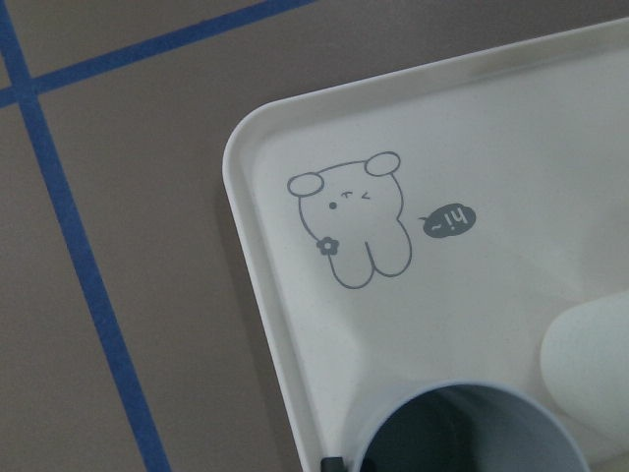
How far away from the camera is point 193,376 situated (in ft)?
0.69

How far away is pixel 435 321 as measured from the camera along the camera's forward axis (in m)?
0.22

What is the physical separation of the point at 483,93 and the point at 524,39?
45 mm

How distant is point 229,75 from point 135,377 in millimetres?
157

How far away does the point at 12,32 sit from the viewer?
23.6cm

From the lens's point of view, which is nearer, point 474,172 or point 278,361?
point 278,361

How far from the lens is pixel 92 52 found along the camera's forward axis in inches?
9.33

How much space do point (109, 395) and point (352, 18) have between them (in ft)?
0.75

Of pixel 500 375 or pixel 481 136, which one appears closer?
pixel 500 375

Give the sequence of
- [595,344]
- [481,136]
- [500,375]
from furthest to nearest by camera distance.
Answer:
[481,136]
[500,375]
[595,344]

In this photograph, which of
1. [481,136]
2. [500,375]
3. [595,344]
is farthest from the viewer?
[481,136]

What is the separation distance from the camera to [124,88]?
9.24 inches

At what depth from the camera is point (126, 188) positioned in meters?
0.23

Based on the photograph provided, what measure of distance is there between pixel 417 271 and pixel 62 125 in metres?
0.19

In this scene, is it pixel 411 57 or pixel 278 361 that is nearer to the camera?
pixel 278 361

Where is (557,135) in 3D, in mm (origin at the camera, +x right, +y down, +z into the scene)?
(131, -56, 246)

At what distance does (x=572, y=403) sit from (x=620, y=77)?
18.2 cm

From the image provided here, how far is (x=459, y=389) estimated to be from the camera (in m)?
0.19

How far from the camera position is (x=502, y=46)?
244mm

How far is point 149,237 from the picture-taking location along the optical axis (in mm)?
221

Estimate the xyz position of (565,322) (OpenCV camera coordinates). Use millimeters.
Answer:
(119, 40, 216)

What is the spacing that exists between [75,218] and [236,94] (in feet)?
0.33

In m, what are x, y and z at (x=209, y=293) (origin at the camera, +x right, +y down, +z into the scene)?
(-0.050, 0.026, 0.219)
